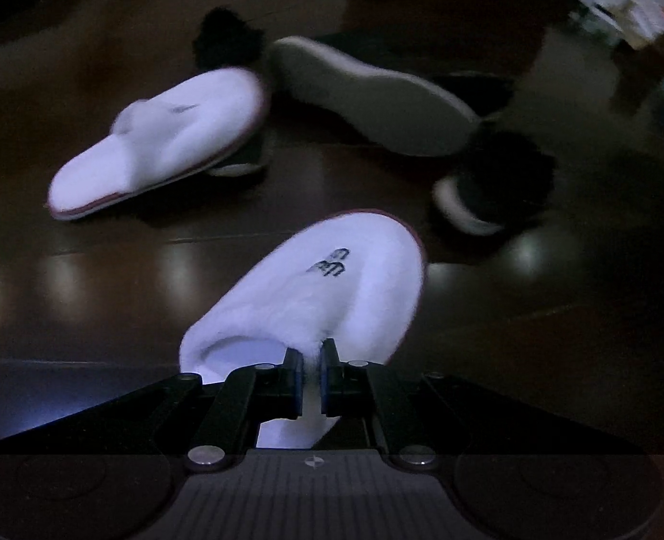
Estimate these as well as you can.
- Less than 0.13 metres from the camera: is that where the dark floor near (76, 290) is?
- no
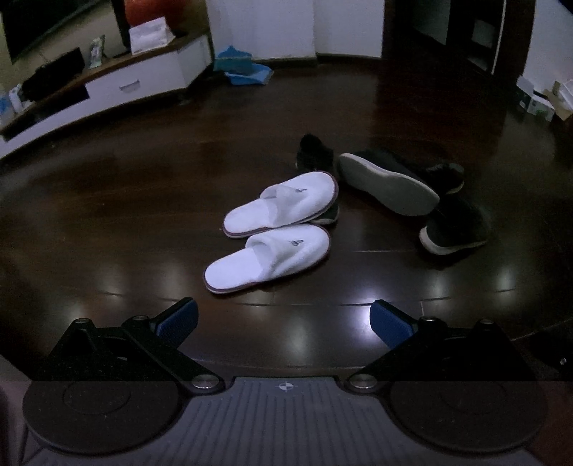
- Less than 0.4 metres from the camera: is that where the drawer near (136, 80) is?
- no
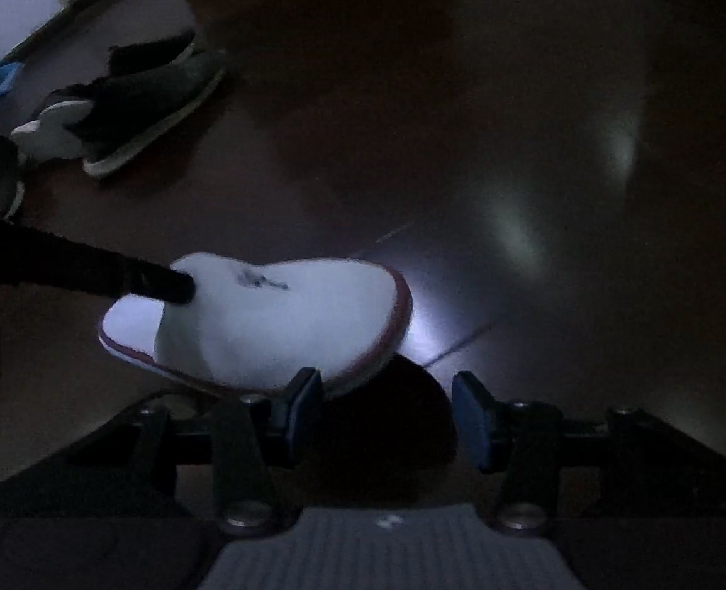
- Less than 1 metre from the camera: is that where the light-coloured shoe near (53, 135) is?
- yes
